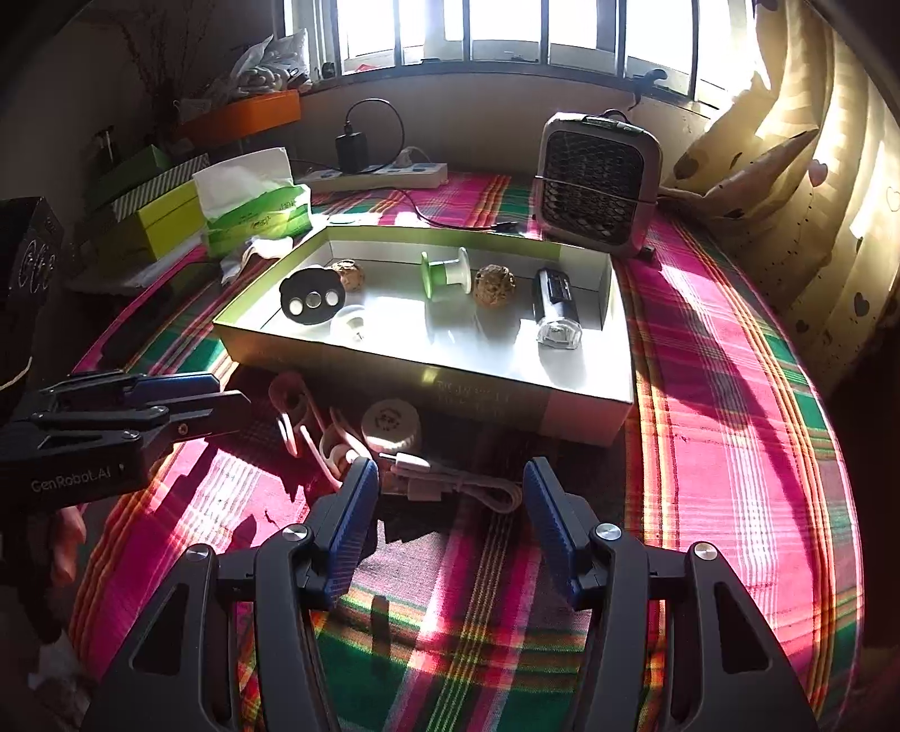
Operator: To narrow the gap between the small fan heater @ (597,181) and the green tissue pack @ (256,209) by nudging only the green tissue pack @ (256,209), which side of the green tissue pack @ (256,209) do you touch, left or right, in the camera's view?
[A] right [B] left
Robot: B
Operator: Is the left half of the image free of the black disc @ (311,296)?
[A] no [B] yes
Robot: A
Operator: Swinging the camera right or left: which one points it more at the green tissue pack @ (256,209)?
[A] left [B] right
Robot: A
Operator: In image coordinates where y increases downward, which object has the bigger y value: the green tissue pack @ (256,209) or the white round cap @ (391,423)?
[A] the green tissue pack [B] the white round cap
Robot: B
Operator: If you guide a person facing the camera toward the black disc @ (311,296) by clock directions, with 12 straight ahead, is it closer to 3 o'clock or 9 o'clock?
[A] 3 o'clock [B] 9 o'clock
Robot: A
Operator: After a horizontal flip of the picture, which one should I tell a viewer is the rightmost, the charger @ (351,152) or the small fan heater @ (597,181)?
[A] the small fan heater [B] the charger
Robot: B
